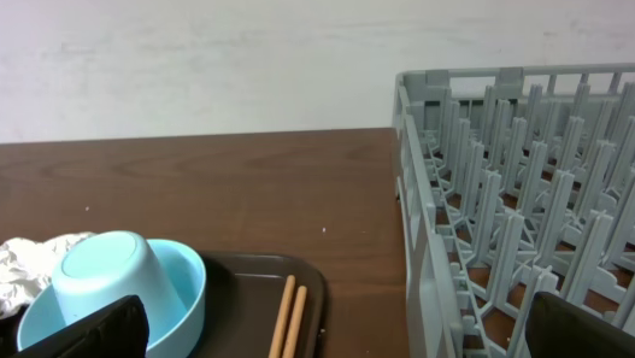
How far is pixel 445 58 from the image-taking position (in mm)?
557

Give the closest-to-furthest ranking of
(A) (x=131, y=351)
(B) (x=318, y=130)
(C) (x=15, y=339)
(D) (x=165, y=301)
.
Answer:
(A) (x=131, y=351)
(D) (x=165, y=301)
(C) (x=15, y=339)
(B) (x=318, y=130)

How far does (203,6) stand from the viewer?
54.6 cm

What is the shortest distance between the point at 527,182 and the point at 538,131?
21.2 centimetres

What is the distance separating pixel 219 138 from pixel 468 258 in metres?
0.431

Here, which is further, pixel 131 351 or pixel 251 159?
pixel 251 159

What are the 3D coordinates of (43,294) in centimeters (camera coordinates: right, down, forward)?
(-19.3, 8.2, 27.8)

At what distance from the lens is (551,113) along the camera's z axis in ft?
1.627

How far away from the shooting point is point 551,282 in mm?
204

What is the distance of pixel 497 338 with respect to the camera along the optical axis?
0.877ft

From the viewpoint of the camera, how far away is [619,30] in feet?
1.718

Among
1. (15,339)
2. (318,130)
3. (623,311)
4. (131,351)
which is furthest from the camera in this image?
(318,130)

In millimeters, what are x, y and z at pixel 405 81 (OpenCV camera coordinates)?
(116, -128, 511)

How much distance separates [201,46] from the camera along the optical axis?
573 mm

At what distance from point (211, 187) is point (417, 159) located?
11.29 inches

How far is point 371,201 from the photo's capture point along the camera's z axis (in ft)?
1.446

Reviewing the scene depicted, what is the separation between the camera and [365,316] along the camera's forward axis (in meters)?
0.302

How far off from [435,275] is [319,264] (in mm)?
176

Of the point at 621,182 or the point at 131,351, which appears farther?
the point at 621,182

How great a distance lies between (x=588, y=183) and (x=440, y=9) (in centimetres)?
30.9

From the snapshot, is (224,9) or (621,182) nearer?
(621,182)

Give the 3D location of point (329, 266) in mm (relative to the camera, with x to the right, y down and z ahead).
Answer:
(11, 80, 353)

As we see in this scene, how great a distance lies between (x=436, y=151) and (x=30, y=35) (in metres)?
0.605
